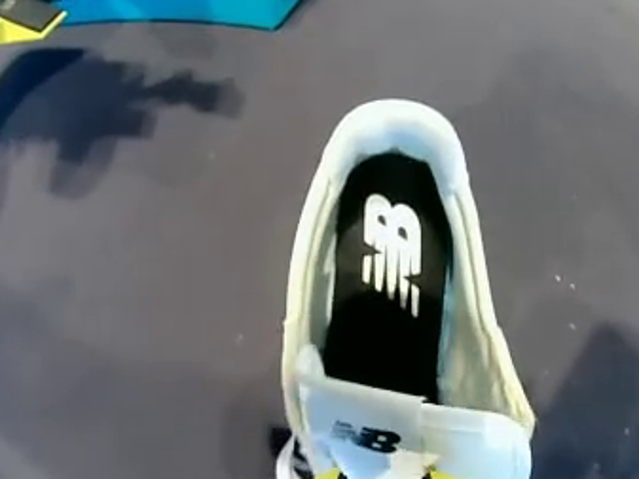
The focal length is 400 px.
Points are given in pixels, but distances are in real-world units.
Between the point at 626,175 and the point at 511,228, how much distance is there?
0.117m

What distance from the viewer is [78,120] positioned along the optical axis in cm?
28.4

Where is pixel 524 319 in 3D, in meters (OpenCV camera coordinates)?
(0.123, 0.045, 0.215)

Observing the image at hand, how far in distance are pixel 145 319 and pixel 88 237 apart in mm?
80

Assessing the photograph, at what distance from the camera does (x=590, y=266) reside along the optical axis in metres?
0.219

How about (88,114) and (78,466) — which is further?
(88,114)

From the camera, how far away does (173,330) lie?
233 mm

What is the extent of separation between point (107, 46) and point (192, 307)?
0.267 metres

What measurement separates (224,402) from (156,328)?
64 mm

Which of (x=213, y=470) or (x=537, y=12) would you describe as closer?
(x=213, y=470)

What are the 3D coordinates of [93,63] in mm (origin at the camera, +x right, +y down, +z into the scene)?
(-210, -171, 300)

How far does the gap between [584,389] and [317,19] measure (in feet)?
1.081

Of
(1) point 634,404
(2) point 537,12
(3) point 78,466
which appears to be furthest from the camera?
(2) point 537,12

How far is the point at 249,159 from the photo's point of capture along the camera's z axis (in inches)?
10.04

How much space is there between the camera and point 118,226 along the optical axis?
0.834 feet

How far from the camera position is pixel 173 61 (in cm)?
28.6

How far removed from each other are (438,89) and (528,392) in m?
0.211

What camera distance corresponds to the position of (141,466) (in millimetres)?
214

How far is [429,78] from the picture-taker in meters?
0.261

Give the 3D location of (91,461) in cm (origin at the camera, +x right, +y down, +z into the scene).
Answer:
(-16.9, 14.1, 21.7)

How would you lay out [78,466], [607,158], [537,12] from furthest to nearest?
[537,12]
[607,158]
[78,466]

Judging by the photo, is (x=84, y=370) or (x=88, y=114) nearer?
(x=84, y=370)

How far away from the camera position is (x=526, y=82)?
257 millimetres
